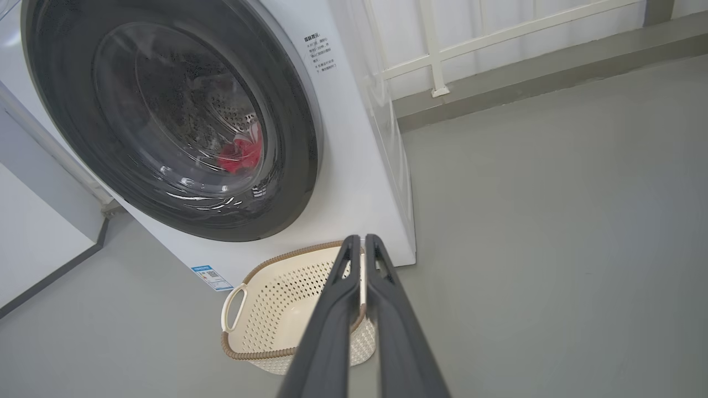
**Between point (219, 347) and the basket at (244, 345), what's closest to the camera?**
The basket at (244, 345).

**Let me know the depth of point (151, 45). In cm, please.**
41.1 cm.

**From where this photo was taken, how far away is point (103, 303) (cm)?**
102.3 cm.

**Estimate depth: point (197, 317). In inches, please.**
29.9 in.

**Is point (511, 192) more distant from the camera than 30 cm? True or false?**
True.

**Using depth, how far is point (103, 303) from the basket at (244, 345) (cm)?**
92.8 cm.

